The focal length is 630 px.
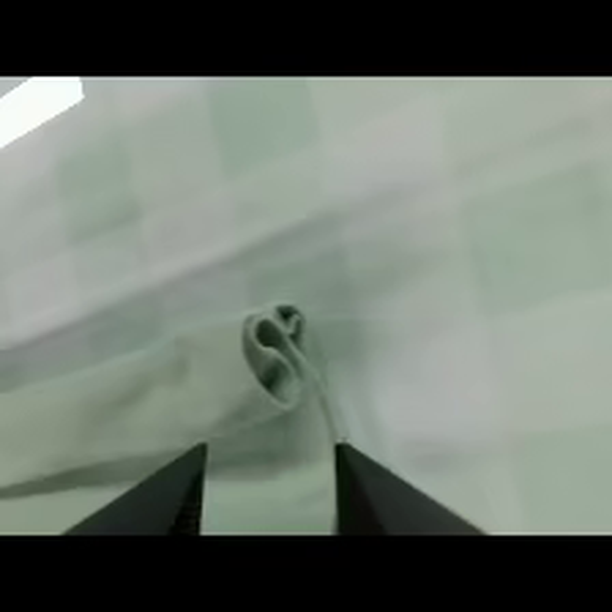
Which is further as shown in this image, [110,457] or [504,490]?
[110,457]

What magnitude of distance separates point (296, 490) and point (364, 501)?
0.068 metres

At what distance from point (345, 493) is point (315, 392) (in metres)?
0.048

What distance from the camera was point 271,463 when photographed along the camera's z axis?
0.230 m

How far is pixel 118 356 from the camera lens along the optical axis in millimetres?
260

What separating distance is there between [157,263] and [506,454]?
14.7cm

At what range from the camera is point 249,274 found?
232 millimetres

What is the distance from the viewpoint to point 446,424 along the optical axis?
20.2cm

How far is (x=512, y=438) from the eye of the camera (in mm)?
194

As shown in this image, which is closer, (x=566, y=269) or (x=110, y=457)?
(x=566, y=269)

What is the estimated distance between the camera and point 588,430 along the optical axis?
185 mm

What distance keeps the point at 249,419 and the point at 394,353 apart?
0.186 ft

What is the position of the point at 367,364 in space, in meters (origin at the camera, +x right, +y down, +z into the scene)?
(0.035, 0.008, 0.213)

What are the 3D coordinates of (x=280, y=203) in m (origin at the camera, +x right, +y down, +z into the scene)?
(0.005, -0.049, 0.226)

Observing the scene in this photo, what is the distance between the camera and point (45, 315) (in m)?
0.278

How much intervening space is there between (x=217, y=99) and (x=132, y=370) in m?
0.109

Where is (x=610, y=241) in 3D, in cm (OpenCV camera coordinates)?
(9.9, -2.8, 18.1)

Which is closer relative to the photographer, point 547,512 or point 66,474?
point 547,512

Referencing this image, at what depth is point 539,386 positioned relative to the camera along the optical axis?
19.0 cm

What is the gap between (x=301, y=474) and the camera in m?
0.225

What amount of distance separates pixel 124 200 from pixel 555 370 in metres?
0.174
